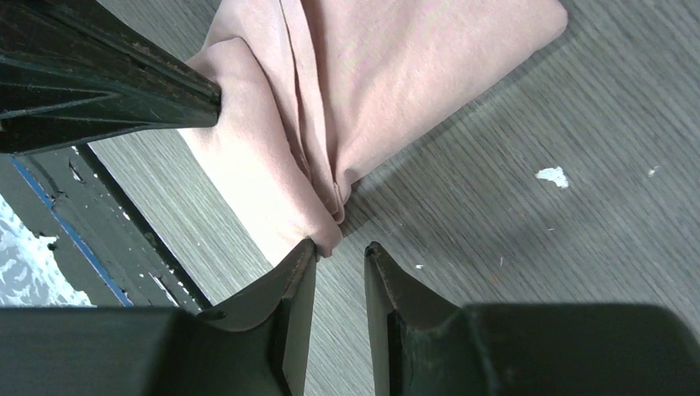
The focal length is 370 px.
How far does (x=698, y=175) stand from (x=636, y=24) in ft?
0.162

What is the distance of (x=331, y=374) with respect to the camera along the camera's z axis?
19.7cm

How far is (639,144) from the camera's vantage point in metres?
0.114

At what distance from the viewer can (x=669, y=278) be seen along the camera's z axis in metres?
0.122

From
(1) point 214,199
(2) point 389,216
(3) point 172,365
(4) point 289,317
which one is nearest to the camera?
(3) point 172,365

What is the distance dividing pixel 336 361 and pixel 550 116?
153 mm

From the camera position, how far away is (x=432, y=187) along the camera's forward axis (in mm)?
145

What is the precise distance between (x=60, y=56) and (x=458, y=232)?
143mm

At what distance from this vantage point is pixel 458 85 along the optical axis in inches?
4.67

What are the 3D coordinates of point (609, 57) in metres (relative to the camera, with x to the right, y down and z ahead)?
(0.079, -0.043, 0.111)

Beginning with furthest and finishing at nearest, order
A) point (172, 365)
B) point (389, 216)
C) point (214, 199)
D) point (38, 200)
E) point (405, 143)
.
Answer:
point (38, 200)
point (214, 199)
point (389, 216)
point (405, 143)
point (172, 365)

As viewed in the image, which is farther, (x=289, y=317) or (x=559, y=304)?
(x=289, y=317)

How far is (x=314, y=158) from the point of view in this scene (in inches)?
5.55

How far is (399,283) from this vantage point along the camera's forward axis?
0.095 m

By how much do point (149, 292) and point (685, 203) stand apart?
0.278 metres

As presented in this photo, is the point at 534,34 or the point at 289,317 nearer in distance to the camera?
the point at 289,317

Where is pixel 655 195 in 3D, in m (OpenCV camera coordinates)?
(0.098, -0.001, 0.116)

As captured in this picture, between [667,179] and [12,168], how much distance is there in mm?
371

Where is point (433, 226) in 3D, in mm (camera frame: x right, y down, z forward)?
(34, 12, 149)

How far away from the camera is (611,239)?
0.125 metres

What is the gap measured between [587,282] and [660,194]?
0.038 meters

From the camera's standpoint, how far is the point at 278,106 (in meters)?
0.145
